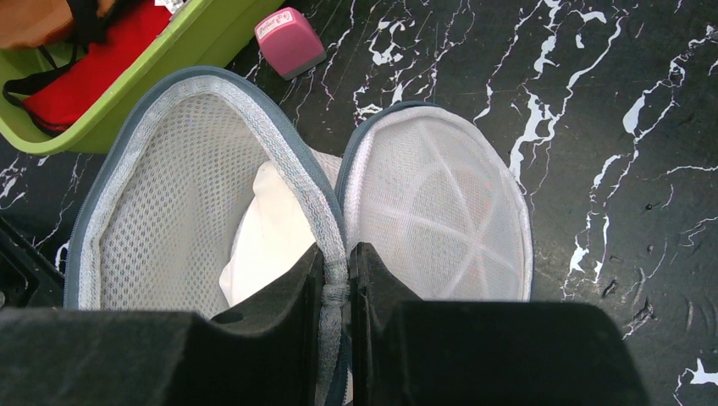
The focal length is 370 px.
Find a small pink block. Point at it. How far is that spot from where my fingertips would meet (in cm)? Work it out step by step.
Where the fingertips would meet: pixel (339, 249), depth ≈ 14.9 cm
Small pink block: pixel (290, 44), depth ≈ 28.2 cm
Forward = object depth - fingertip depth = 28.2 - 14.9 = 13.3 cm
Right of the fingertips ≈ -4.5 cm
Down from the fingertips ≈ -14.2 cm
Total distance = sqrt(forward^2 + right^2 + down^2) = sqrt(13.3^2 + (-4.5)^2 + (-14.2)^2) = 20.0 cm
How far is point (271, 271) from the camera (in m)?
0.22
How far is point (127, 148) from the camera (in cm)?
18.0
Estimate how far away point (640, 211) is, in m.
0.23
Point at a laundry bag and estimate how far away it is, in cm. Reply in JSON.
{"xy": [420, 196], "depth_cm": 16.8}
